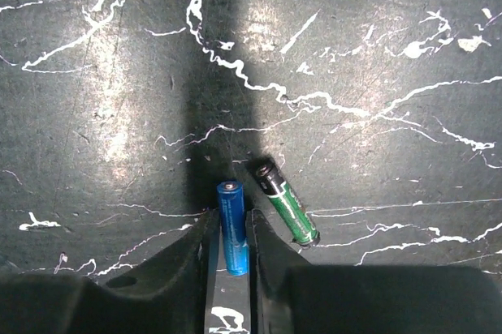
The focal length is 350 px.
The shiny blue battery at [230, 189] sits 0.6 inches from the gripper's fingertips.
